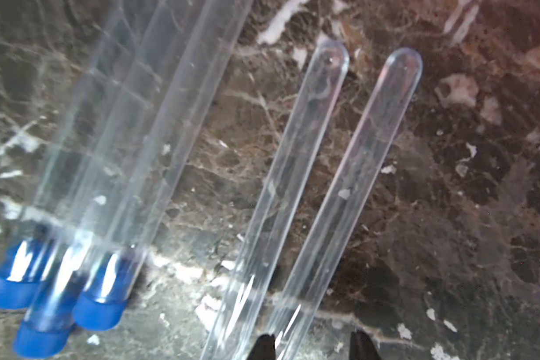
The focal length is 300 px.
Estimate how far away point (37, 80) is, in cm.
11.2
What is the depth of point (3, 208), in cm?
11.5
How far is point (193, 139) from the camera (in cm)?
11.4
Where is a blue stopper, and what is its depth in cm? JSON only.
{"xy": [35, 345], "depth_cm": 10.5}
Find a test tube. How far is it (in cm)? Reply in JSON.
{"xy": [229, 345], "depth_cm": 12.0}
